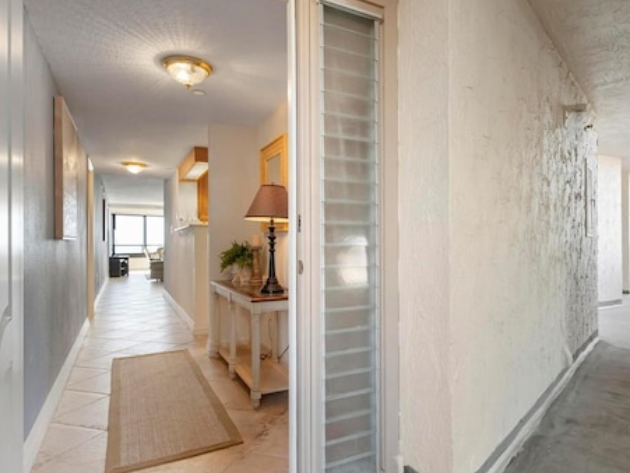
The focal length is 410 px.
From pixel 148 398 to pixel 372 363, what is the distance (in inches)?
80.3

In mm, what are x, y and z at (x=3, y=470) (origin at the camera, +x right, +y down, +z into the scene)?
(-751, 570, 1077)

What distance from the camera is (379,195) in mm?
1774

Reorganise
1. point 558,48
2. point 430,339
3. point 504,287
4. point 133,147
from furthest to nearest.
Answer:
point 133,147 → point 558,48 → point 504,287 → point 430,339

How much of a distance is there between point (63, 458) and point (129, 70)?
2423mm

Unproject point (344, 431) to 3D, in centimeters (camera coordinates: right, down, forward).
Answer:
(13, 81, 171)

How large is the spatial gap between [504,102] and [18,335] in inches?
83.6

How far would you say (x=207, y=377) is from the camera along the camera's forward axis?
3.57 meters

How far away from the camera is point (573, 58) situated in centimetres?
286

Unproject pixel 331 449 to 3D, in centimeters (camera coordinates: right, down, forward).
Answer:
(7, 87, 167)

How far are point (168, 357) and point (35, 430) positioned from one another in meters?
1.83

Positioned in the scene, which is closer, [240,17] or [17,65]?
[17,65]

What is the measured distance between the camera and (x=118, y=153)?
564 cm

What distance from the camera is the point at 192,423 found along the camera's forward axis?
8.60ft

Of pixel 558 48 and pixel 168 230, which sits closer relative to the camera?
pixel 558 48

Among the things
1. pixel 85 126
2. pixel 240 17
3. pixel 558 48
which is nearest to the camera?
pixel 240 17

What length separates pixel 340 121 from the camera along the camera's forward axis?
5.63 feet

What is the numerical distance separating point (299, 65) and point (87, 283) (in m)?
5.07

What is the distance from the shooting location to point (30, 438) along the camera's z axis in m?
2.27

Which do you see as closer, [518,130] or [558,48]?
[518,130]

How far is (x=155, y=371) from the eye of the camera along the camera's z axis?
12.3 feet

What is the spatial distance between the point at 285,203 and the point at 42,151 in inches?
60.9

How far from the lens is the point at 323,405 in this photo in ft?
5.40
